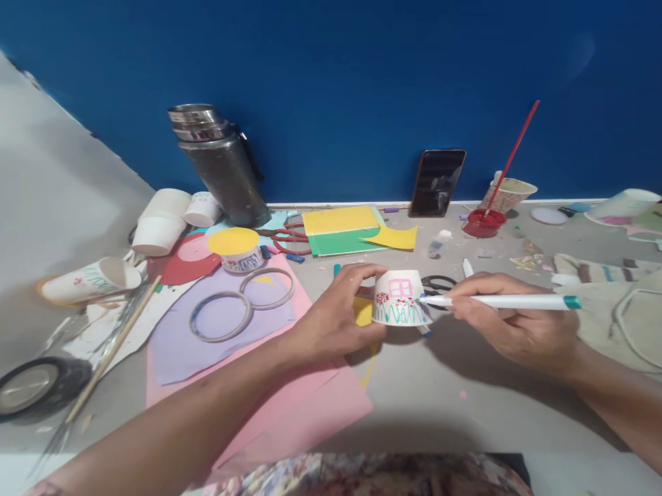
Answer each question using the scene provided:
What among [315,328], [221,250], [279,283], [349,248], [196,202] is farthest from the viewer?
[196,202]

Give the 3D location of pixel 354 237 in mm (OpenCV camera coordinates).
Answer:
(44, -25, 405)

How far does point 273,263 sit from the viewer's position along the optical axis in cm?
37.6

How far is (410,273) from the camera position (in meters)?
0.25

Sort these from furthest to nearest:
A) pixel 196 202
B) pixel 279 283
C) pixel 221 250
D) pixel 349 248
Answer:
pixel 196 202 → pixel 349 248 → pixel 279 283 → pixel 221 250

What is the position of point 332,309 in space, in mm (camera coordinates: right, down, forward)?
(2, 80, 213)

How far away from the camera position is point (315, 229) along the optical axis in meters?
0.42

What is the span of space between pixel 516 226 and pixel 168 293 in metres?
0.65

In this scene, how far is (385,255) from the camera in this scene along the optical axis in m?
0.39

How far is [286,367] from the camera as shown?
20.8cm

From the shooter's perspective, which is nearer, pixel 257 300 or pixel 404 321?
pixel 404 321

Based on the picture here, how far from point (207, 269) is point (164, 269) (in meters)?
0.08

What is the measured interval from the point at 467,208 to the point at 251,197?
0.46 metres

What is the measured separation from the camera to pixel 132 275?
0.37 m

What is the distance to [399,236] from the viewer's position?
0.41 meters

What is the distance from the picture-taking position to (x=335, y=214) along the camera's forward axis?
45.2cm

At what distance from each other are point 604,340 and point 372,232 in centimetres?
35.8

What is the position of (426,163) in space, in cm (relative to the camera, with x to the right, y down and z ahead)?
(17.3, -20.3, 38.3)

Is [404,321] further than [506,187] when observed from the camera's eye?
No

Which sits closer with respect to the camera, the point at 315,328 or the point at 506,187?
the point at 315,328

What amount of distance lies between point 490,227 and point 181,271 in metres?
0.56

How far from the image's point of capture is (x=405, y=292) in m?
0.23

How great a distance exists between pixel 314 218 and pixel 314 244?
3.40 inches
